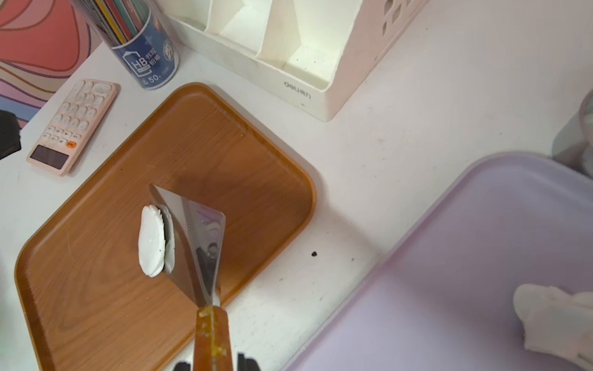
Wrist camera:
### Is the point at x=106, y=132 at less than 28 cm from the camera? Reply YES or NO.
NO

### Measured from the camera, is the pink calculator near x=73, y=126 farther than the point at x=345, y=272? Reply YES or NO.
YES

### please estimate depth for the point at x=43, y=242
Reply in plain English.
32.7 cm.

### How far from the camera would you say the point at x=117, y=154 is? Reply in plain English.
Approximately 35.4 cm.

### how far apart the pink calculator near x=73, y=126 and the point at x=334, y=237
Reply in plain English.
Somewhere around 36.7 cm.

### Tell me how far it is between the point at x=514, y=135 and the point at x=345, y=272. Reply in plain English.
Just about 16.4 cm.

